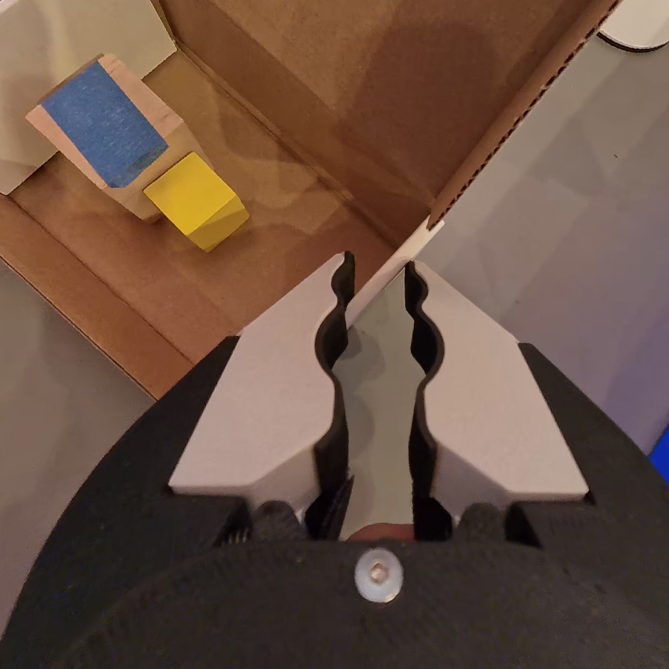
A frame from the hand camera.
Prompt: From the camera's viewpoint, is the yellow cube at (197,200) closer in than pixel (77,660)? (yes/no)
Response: No.

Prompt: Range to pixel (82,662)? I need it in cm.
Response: 4.9 cm.

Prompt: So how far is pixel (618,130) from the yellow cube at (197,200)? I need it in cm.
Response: 21.4 cm.

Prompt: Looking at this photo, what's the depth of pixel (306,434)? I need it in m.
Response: 0.075 m.

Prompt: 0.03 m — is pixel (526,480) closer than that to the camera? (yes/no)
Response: No.

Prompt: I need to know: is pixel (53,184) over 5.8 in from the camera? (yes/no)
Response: Yes.

